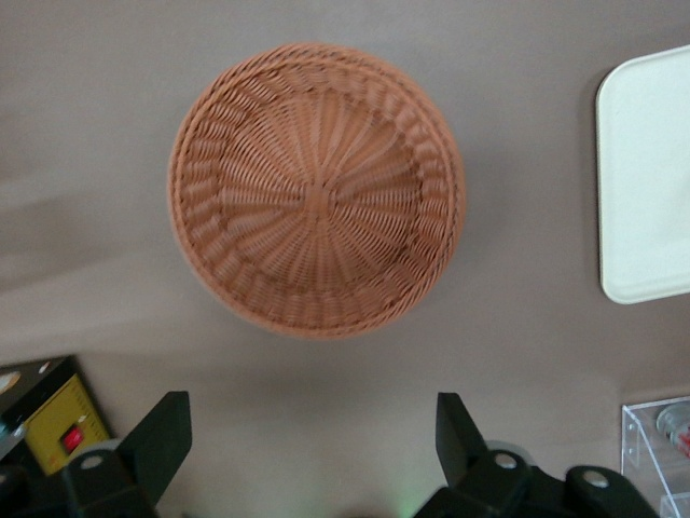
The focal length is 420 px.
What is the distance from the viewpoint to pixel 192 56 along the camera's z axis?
16.38 inches

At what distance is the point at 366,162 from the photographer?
435 millimetres

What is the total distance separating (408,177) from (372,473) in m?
0.428

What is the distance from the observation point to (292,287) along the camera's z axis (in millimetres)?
487

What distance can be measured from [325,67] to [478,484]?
359 mm

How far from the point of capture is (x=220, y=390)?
55.9cm

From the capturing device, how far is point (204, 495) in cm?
62.9

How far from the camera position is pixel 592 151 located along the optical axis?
17.28 inches

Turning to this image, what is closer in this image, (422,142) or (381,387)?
(422,142)

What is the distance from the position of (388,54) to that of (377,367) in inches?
14.33

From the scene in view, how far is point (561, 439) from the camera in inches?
22.67

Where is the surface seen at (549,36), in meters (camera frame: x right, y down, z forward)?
(0.195, -0.221, 0.402)

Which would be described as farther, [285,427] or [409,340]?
[285,427]

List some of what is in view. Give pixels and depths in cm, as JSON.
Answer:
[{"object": "whole basket", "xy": [315, 189], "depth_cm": 44.6}, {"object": "tray", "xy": [647, 174], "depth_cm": 44.5}]

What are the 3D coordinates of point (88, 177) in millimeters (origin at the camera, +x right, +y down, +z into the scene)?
(-288, -97, 461)

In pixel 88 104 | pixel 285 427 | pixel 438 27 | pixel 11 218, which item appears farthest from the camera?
pixel 285 427

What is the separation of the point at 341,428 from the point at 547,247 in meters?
0.357

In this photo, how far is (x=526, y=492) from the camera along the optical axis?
96mm
